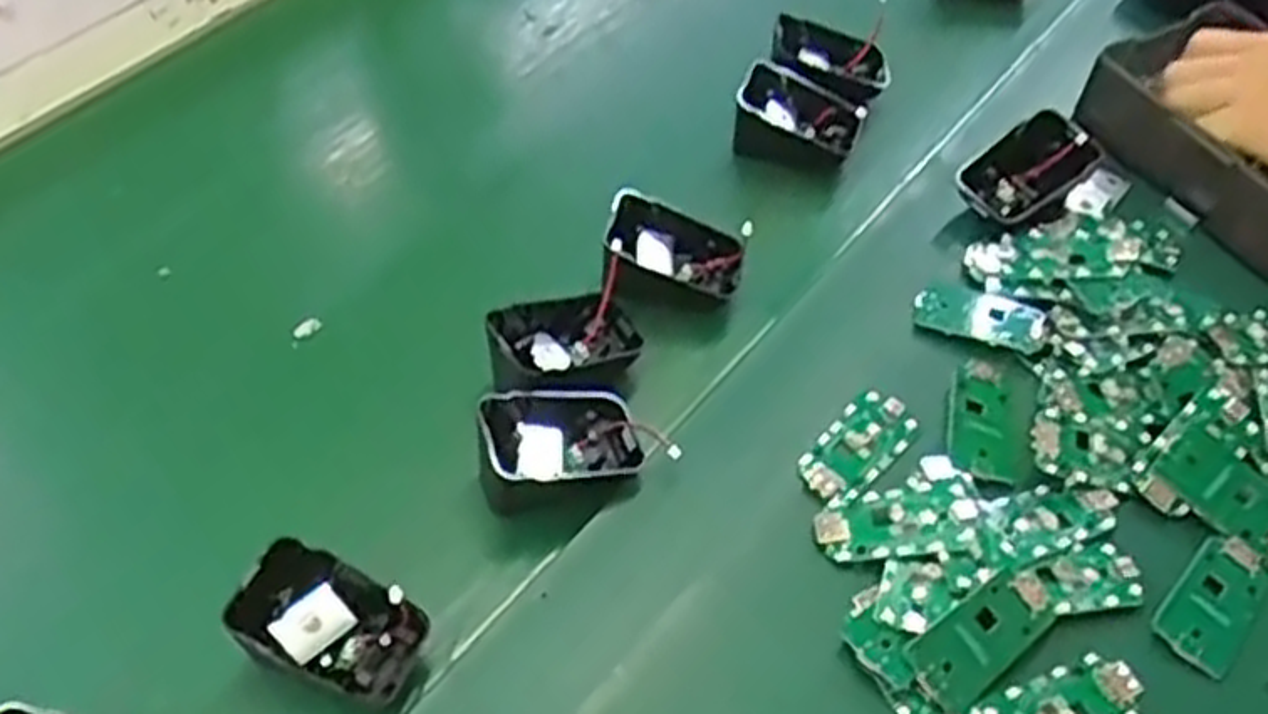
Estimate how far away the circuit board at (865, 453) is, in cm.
51.6
